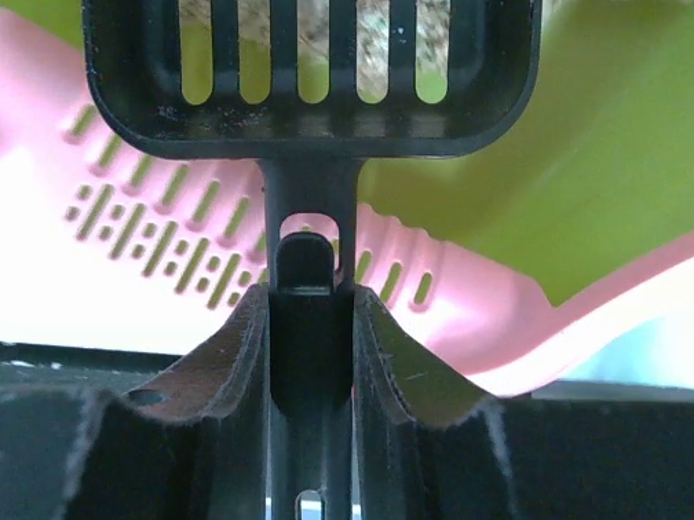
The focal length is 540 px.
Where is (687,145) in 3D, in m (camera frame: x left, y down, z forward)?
(-0.125, -0.042, 0.200)

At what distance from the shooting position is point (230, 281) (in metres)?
0.195

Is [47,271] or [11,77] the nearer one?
[11,77]

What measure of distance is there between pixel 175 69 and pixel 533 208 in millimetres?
178

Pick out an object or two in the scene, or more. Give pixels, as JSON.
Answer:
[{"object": "black slotted scoop", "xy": [311, 26]}]

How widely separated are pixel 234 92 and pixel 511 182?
16.3 cm

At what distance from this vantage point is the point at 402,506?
0.066m

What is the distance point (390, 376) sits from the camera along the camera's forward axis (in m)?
0.087

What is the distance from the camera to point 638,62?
22.3 centimetres

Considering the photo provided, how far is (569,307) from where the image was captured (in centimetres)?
18.0

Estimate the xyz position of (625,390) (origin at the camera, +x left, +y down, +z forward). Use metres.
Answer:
(-0.167, 0.078, 0.332)

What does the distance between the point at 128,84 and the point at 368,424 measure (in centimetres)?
9.7

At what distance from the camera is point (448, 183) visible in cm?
26.3

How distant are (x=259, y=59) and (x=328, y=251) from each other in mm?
55

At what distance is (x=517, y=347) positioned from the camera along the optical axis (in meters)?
0.191

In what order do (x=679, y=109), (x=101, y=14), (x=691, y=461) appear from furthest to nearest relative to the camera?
1. (x=679, y=109)
2. (x=101, y=14)
3. (x=691, y=461)

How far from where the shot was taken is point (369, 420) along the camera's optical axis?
10.2 centimetres

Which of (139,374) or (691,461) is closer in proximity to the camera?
(691,461)
